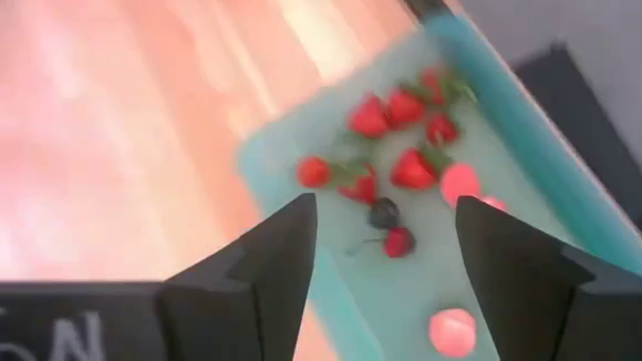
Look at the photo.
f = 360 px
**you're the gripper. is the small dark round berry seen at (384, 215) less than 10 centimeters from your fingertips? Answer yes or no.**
No

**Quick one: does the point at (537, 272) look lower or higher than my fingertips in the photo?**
Lower

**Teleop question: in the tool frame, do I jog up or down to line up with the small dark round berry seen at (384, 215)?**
Down

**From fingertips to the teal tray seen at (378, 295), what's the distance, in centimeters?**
roughly 18.1 centimeters

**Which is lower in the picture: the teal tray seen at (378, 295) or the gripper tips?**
The teal tray seen at (378, 295)

